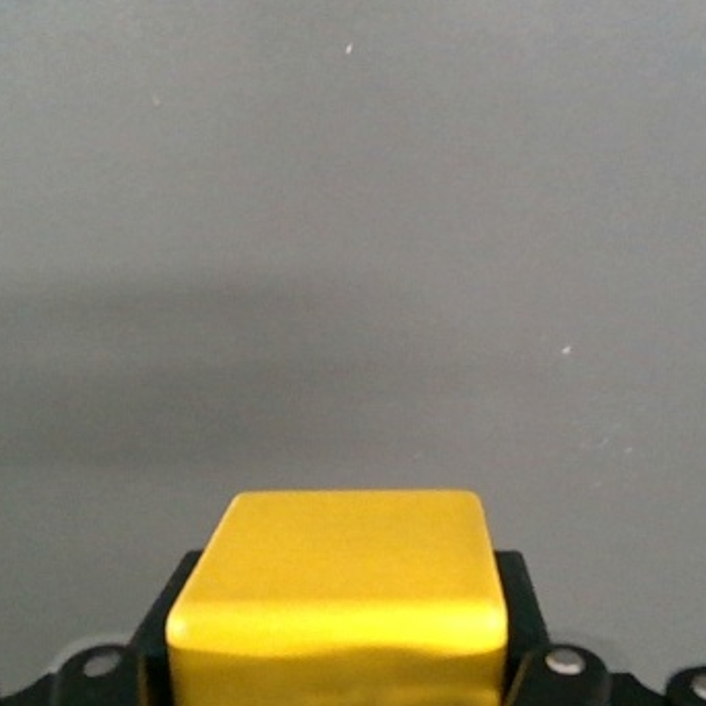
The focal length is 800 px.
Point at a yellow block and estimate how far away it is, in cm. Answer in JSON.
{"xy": [339, 618], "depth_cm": 11.3}
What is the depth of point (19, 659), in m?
0.61
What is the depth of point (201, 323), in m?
0.53
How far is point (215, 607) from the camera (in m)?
0.12
